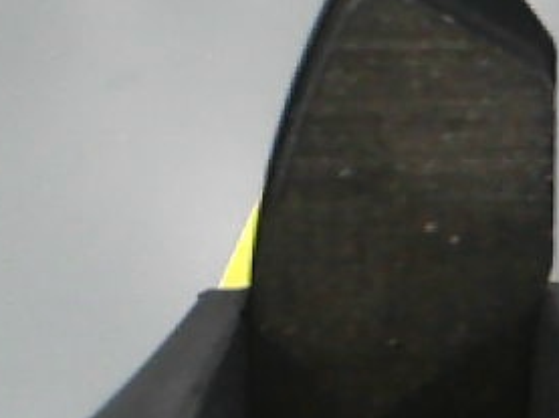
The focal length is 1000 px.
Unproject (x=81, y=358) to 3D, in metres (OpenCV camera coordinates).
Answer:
(-0.281, 0.213, 1.516)

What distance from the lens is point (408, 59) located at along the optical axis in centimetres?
12.4

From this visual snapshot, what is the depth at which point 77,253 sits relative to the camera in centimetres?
169.4

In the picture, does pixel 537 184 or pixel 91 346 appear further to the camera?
pixel 91 346

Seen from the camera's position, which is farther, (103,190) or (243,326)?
(103,190)

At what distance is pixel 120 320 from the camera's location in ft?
5.152

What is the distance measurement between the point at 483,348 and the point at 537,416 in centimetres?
1.4

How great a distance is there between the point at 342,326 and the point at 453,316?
14mm

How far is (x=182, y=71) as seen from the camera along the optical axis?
84.45 inches

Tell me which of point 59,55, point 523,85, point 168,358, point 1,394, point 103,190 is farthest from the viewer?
point 59,55

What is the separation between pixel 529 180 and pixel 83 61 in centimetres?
213.6

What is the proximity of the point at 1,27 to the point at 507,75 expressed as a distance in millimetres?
2332

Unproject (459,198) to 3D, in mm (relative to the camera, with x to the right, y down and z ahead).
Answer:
(23, -1, 125)

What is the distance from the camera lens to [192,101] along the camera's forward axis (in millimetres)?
2051

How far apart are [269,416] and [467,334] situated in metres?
0.027

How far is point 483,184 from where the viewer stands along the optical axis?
0.124m

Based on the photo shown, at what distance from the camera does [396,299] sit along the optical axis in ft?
0.411

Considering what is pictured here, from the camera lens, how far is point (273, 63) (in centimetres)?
215.7

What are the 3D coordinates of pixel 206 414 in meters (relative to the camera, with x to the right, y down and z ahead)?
(-0.006, 0.019, 0.094)

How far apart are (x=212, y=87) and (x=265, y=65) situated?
0.444ft

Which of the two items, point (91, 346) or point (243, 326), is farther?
point (91, 346)

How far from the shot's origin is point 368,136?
0.125 metres

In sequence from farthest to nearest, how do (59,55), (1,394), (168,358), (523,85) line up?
(59,55)
(1,394)
(523,85)
(168,358)
